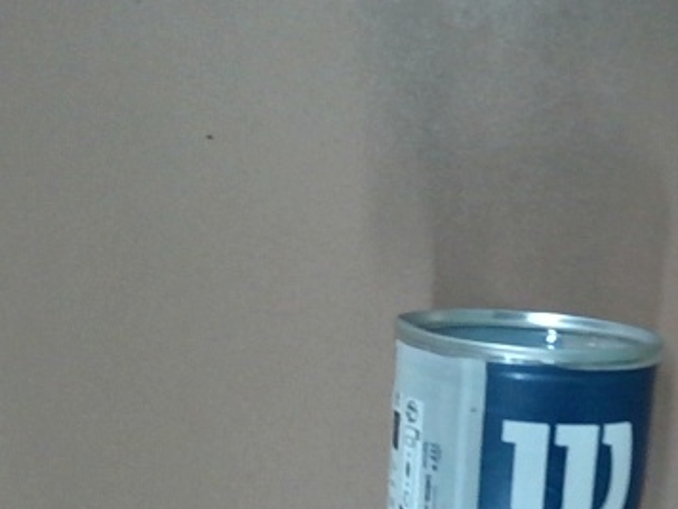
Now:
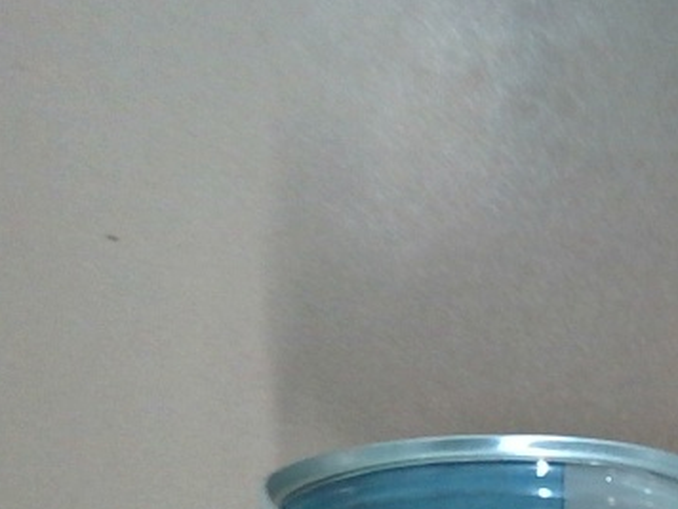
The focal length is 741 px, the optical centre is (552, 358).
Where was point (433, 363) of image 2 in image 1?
[446, 238]
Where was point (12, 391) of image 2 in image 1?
[132, 249]
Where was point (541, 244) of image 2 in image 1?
[527, 157]
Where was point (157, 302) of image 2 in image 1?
[243, 186]
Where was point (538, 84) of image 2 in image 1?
[528, 39]
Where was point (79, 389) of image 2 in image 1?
[183, 249]
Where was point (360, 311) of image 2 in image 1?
[395, 199]
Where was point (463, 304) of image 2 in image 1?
[470, 197]
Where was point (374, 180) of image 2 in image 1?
[407, 103]
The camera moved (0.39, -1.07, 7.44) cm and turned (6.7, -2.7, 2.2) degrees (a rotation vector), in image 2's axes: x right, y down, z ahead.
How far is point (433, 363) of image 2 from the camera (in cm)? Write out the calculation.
In image 1: (446, 238)
Lens distortion: small
Corrected for the turn = (446, 238) rotated by (-6.7, 2.7, -2.2) degrees = (480, 329)
Shift in x = 480 − 433 = 47 px
Pixels from centre = 480 − 552 = -72 px
Depth = (focal length × move right − pixels from centre × move ahead) ÷ shift = (741 × 0.39 − (-72) × 7.44) ÷ 47 = (288.99 − (-535.68)) ÷ 47 = 824.67 ÷ 47 = 17.5 cm
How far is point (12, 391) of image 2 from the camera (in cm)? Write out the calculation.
In image 1: (132, 249)
Lens distortion: too large to triangulate
Depth by eye ≈ 18.2 cm
